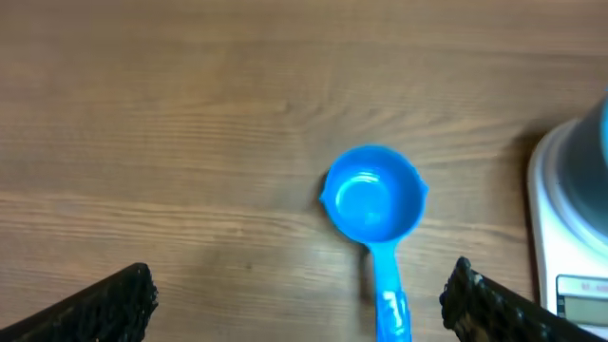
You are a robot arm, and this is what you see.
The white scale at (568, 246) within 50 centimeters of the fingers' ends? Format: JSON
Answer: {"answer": true}
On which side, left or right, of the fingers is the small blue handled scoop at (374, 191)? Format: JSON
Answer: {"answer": "right"}
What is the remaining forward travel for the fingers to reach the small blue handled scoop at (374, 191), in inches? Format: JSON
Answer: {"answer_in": 7.8}
